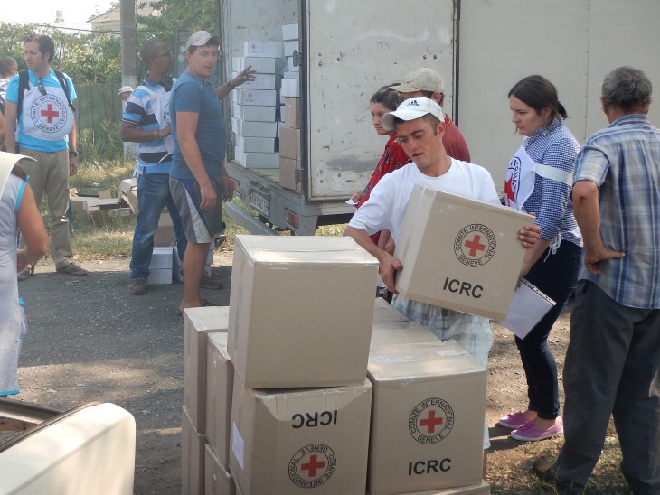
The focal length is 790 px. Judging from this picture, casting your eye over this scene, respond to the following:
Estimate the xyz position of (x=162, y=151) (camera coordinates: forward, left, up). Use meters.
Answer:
(6.50, 1.37, 0.79)

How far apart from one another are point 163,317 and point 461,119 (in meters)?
2.69

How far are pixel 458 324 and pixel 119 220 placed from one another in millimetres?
6973

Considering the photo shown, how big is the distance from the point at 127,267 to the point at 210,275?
1.26m

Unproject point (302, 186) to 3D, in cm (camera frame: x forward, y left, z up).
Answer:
(524, 18, 40)

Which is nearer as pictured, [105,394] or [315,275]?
[315,275]

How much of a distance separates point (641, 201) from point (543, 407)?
4.50ft

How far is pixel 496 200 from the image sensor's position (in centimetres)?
307

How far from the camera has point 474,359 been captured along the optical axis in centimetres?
260

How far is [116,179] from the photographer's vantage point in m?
12.7

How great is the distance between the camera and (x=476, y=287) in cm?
282

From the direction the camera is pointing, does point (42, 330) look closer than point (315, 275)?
No

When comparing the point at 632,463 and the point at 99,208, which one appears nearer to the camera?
the point at 632,463

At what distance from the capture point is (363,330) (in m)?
2.37

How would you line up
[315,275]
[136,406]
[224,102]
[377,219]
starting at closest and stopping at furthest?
[315,275] → [377,219] → [136,406] → [224,102]

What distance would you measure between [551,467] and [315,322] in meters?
1.76

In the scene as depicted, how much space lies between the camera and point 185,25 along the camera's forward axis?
16.4 meters

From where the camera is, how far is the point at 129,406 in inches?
174

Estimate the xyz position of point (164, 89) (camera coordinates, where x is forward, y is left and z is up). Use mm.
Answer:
(6699, 1400, 1331)

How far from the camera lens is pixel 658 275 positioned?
10.3ft

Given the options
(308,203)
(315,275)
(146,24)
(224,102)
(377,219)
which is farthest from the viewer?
(146,24)

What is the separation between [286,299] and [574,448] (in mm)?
1722

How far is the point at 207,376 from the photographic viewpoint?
2.83m
